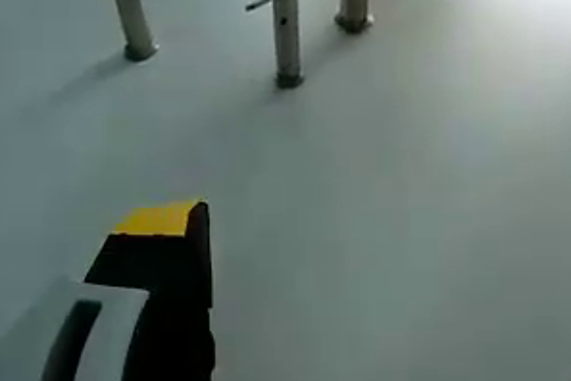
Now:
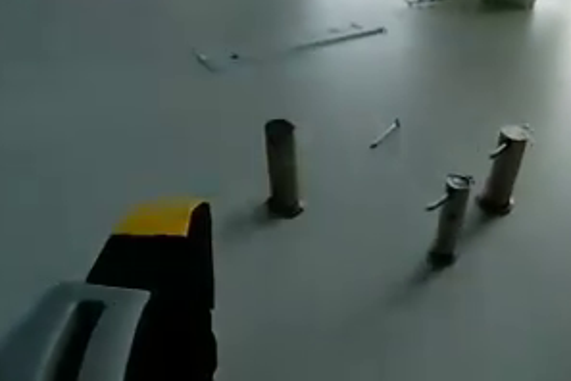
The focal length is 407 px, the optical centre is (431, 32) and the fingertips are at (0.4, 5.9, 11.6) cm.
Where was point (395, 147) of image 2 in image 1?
out of view
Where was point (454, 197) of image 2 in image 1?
out of view
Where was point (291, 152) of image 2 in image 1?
out of view
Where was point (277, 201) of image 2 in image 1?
[132, 47]
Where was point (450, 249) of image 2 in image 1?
[295, 65]
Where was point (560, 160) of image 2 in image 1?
out of view
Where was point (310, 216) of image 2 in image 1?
[162, 55]
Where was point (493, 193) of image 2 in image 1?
[348, 11]
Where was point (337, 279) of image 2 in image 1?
[182, 108]
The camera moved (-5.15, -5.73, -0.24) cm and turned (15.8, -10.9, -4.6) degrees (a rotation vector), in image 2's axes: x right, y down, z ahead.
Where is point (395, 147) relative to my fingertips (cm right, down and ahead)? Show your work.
In image 1: out of view, so can't triangulate
Estimated depth ≈ 34.0 cm
Right of the camera ≈ -3.1 cm
Down from the camera ≈ 9.9 cm
Offset = (right, down, depth) - fingertips = (-3.1, 9.9, 34.0) - (0.4, 5.9, 11.6) = (-3.5, 4.0, 22.4) cm
Is that point where the fingertips would close? no
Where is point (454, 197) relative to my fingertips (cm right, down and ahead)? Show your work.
In image 1: out of view, so can't triangulate
Estimated depth ≈ 20.5 cm
Right of the camera ≈ 1.2 cm
Down from the camera ≈ 8.8 cm
Offset = (right, down, depth) - fingertips = (1.2, 8.8, 20.5) - (0.4, 5.9, 11.6) = (0.8, 2.9, 8.9) cm
Is that point where the fingertips would close? no
